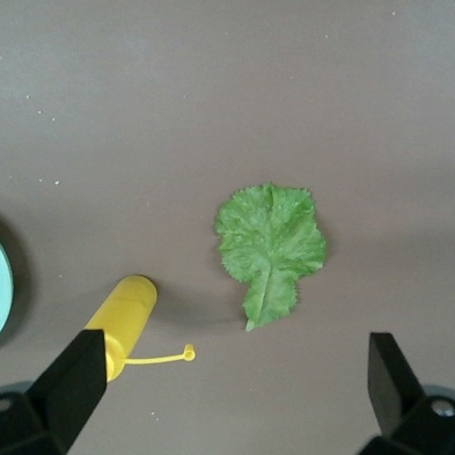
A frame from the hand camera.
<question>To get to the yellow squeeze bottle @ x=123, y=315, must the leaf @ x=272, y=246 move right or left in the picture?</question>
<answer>left</answer>
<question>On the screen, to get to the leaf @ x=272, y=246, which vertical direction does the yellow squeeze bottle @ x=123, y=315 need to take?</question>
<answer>up</answer>
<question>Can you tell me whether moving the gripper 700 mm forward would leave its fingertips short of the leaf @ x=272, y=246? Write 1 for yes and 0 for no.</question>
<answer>0</answer>
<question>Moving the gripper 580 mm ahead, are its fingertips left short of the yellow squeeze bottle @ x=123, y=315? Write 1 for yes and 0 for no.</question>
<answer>0</answer>
